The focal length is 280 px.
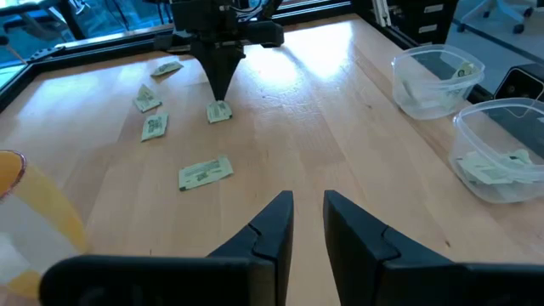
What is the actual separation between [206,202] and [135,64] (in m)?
0.43

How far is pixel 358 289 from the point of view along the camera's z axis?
6.9cm

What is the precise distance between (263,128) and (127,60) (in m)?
0.41

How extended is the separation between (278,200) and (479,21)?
9.769 feet

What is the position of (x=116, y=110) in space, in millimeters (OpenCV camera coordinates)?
(-255, -72, 440)

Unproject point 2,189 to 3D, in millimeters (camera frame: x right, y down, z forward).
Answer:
(-219, 28, 219)

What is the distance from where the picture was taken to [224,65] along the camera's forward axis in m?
0.39

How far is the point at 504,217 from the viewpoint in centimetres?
23.6

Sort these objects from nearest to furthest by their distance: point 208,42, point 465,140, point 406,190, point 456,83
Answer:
1. point 465,140
2. point 406,190
3. point 456,83
4. point 208,42

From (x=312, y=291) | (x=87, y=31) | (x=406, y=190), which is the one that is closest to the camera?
(x=312, y=291)

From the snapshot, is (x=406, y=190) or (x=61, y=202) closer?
(x=61, y=202)

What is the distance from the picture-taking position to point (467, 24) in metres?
2.26

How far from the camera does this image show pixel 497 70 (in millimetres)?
1775

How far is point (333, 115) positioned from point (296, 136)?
0.209 ft

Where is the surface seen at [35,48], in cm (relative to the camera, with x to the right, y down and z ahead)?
(-197.3, -88.1, 224.6)

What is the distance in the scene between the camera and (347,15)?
2.054 ft

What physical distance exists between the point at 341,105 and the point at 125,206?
0.29 metres

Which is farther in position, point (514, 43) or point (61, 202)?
point (514, 43)

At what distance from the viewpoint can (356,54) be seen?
1.578ft

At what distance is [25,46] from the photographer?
2.23 m

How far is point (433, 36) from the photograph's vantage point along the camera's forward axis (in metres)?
0.67

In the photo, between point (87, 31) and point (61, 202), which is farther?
point (87, 31)

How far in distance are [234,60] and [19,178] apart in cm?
28.4
